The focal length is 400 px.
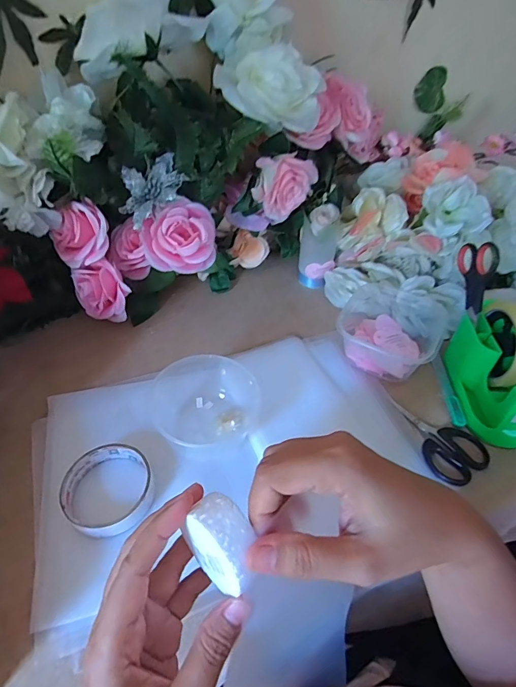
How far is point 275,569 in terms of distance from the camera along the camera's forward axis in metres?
0.192

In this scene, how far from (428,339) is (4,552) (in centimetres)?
51.2

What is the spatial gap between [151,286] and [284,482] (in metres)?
0.424

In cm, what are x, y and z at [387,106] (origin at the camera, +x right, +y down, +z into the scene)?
(19.6, -36.1, 60.1)

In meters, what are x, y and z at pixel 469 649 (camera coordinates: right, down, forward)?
(0.147, 0.213, 0.275)

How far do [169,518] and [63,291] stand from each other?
1.353 feet

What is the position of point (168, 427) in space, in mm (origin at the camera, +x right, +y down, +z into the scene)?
(-98, 93, 434)

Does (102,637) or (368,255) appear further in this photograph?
(368,255)

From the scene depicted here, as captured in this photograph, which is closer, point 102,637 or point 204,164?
point 102,637

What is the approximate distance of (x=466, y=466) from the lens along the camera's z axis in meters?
0.406

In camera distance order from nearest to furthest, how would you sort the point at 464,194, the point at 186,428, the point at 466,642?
the point at 466,642, the point at 186,428, the point at 464,194

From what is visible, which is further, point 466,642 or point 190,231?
point 190,231

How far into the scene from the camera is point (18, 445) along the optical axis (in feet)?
1.383

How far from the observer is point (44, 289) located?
0.538m

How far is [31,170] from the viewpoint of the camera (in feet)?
1.329

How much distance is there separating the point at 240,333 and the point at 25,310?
0.291 metres

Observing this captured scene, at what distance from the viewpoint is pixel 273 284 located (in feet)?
2.057

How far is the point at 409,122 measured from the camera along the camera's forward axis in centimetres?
62.9

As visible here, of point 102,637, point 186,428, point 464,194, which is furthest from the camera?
point 464,194

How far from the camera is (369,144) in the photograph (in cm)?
54.9

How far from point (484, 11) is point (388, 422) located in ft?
2.147

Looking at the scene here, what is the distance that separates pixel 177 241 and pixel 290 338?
0.626 ft

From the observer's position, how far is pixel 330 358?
0.504 m
